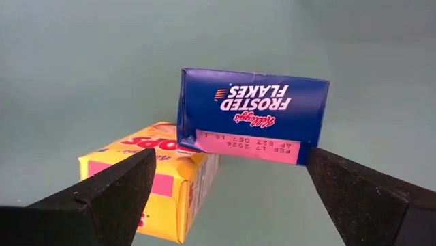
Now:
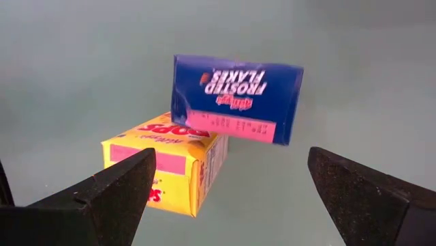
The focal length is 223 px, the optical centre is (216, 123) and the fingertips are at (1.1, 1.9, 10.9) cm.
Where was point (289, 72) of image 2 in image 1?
[315, 85]
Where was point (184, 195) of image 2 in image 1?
[171, 219]
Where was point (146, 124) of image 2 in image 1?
[131, 137]
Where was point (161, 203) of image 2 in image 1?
[145, 228]
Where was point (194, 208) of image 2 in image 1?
[181, 234]
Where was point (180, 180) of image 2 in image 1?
[167, 202]
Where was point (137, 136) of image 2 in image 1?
[120, 151]
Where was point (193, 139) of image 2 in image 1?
[182, 156]
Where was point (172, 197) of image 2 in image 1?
[157, 221]
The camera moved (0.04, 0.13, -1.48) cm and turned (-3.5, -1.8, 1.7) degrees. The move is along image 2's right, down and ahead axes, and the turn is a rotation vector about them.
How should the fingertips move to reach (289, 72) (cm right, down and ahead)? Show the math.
Match in image 1: (315, 85)
Lens distortion: too large to triangulate
Depth: about 11.6 cm
Right of the camera = (x - centre x) * depth / focal length = (289 - 216) * 11.6 / 223 = 3.8 cm
Down from the camera = (y - centre y) * depth / focal length = (72 - 123) * 11.6 / 223 = -2.7 cm
Offset = (right, down, depth) - fingertips = (3.8, -2.7, 11.6) - (1.1, 1.9, 10.9) = (2.7, -4.6, 0.7) cm
Is that point where the fingertips would close? no
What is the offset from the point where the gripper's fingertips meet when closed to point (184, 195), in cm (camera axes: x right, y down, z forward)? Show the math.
Match in image 1: (171, 219)
Lens distortion: small
With the camera's turn undone = (171, 219) rotated by (3.5, 1.8, -1.7) degrees = (182, 204)
Parallax in y = 204 - 195 = 9 px, too small to triangulate
Depth: about 14.9 cm
Right of the camera = (x - centre x) * depth / focal length = (184 - 216) * 14.9 / 223 = -2.1 cm
Down from the camera = (y - centre y) * depth / focal length = (195 - 123) * 14.9 / 223 = 4.8 cm
Offset = (right, down, depth) - fingertips = (-2.1, 4.8, 14.9) - (1.1, 1.9, 10.9) = (-3.2, 2.9, 4.0) cm
Is that point where the fingertips would close? no
